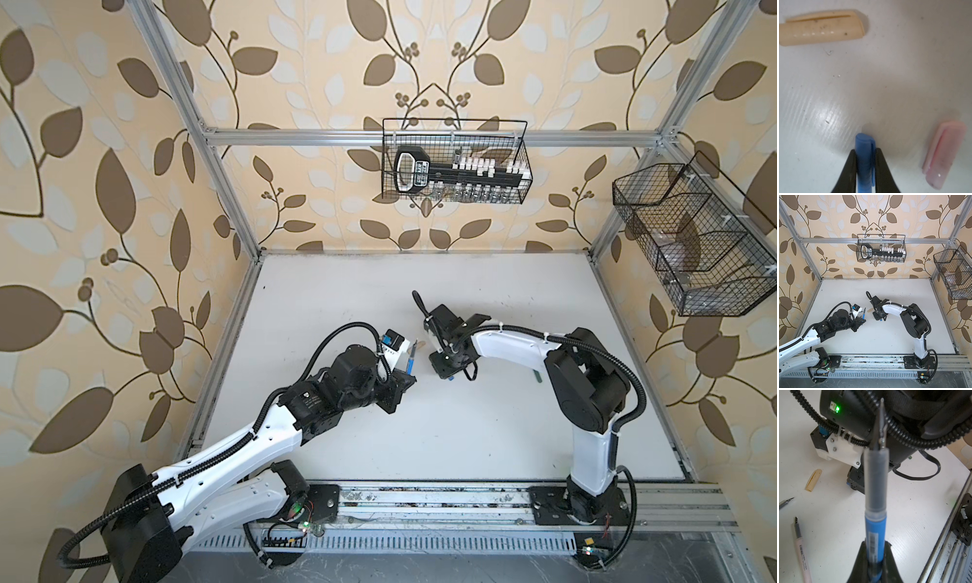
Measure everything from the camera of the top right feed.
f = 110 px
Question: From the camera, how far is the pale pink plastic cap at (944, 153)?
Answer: Approximately 0.09 meters.

